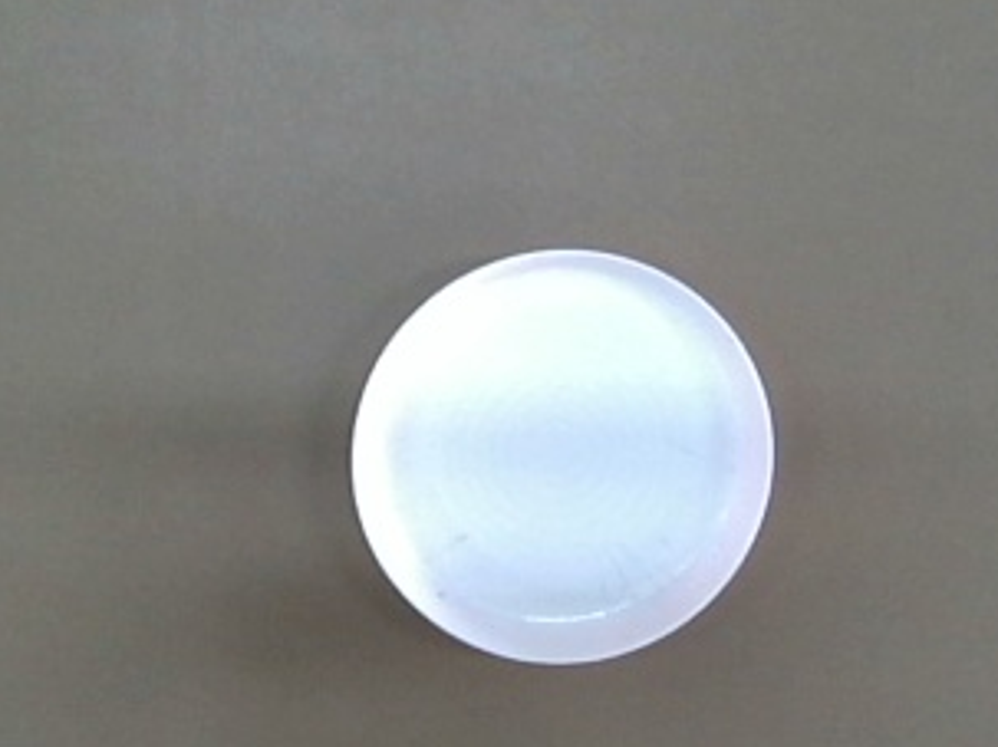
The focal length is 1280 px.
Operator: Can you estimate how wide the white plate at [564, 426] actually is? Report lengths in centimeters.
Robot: 18.3 cm
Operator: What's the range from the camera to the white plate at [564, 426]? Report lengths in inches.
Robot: 22.3 in
